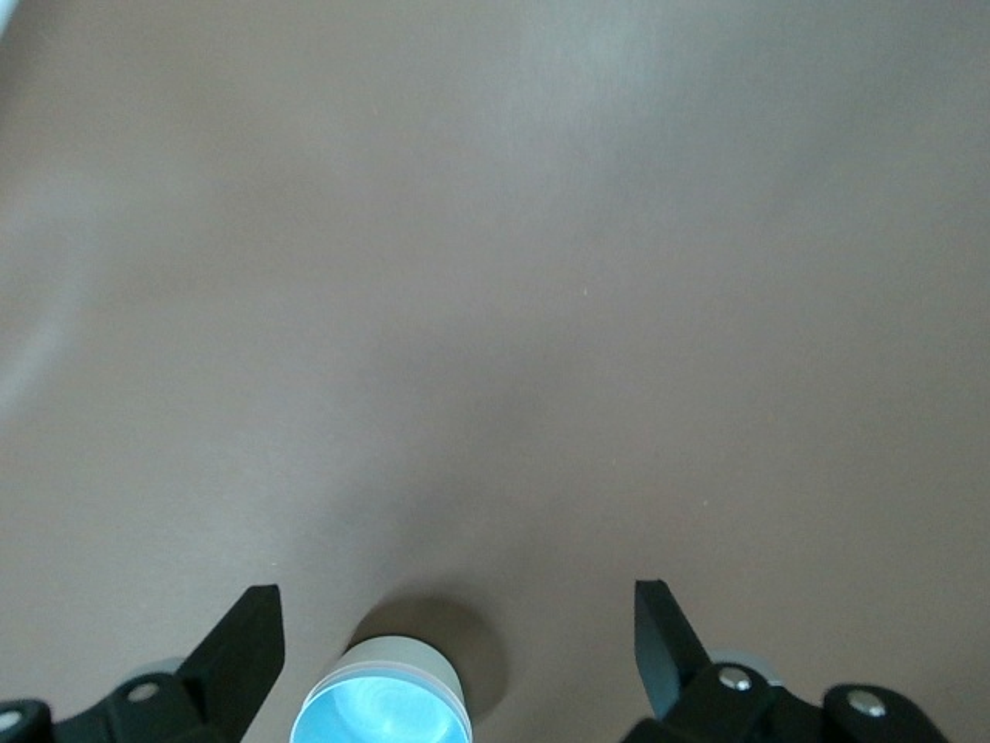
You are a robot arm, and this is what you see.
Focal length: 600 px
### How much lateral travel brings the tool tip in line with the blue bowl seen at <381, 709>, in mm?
67 mm to the left

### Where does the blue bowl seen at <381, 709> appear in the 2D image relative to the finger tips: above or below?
below

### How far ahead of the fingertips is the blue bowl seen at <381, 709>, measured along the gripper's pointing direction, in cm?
approximately 22.1 cm

